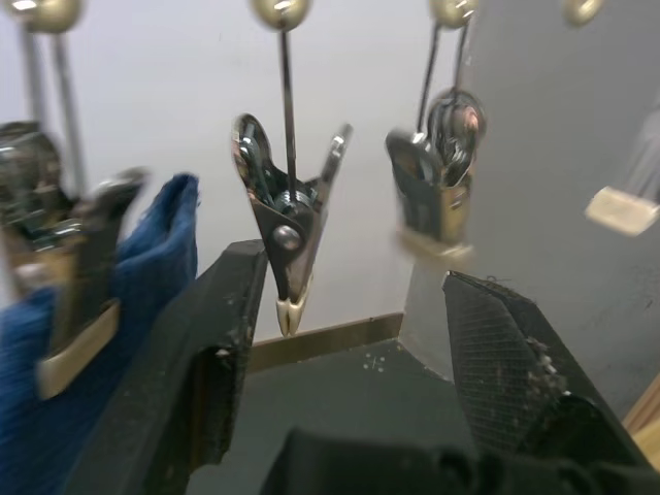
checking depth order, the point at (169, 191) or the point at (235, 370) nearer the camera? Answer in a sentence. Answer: In the depth comparison of the point at (169, 191) and the point at (235, 370), the closer one is the point at (235, 370).
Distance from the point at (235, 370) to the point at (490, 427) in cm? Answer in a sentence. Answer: Between the point at (490, 427) and the point at (235, 370), the distance is 5.0 cm.
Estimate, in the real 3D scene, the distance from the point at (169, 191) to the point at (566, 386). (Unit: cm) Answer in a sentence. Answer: The point at (169, 191) and the point at (566, 386) sit about 13.2 cm from each other.
